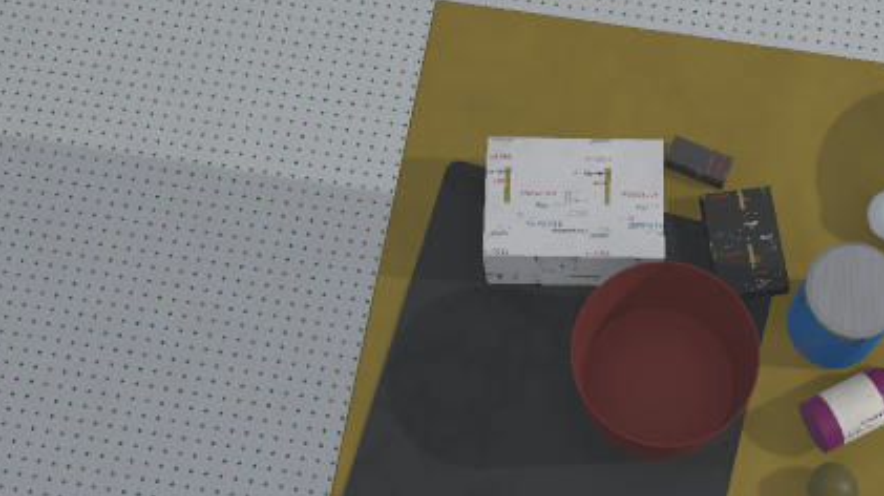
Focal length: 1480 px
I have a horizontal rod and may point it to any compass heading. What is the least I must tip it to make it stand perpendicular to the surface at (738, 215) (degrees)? approximately 90°
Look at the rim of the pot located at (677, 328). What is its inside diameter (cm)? approximately 13.7cm
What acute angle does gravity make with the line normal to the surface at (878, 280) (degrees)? approximately 0°
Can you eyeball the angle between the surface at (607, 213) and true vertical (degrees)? approximately 90°
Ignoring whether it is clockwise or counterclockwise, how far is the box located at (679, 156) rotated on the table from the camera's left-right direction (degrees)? approximately 25°
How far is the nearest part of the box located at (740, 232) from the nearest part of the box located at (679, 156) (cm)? approximately 0.9cm
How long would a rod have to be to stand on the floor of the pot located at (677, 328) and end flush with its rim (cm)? approximately 10.0cm
